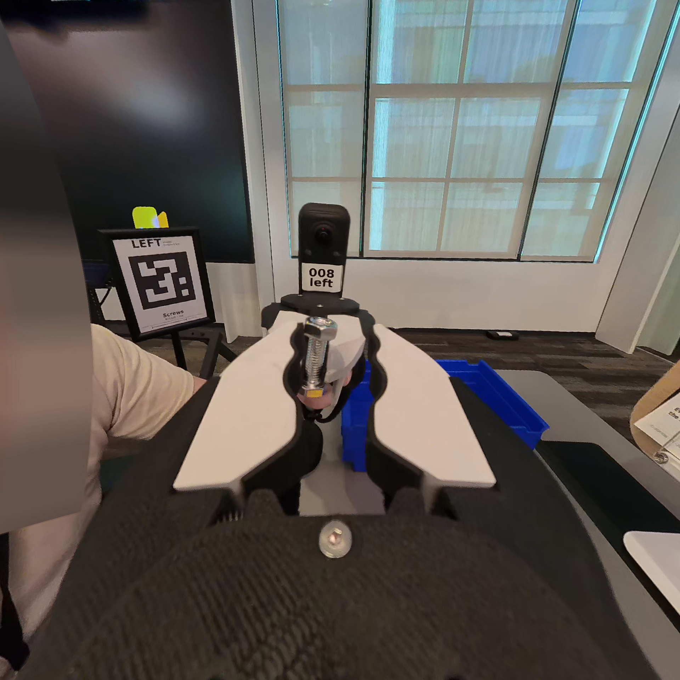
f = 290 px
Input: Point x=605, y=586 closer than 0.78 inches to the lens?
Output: no
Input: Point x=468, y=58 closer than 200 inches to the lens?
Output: yes
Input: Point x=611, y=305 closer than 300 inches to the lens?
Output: yes
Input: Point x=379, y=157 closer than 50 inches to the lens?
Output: no
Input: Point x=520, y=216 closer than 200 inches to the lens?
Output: yes
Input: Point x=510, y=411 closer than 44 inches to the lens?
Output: yes
